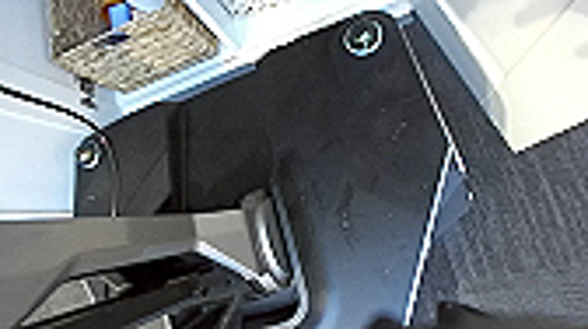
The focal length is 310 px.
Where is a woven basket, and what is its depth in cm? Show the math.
Position in the image: (124, 57)
Edges: (54, 45), (215, 45)
Span in the image = 215 - 54 = 161 px
Physical span ≈ 36.1 cm
Depth = focal length × physical span / span in the image = 310 × 36.1 / 161 = 69.5 cm
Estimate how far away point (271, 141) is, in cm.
47.2
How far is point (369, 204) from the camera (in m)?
0.401
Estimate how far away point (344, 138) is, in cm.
43.4
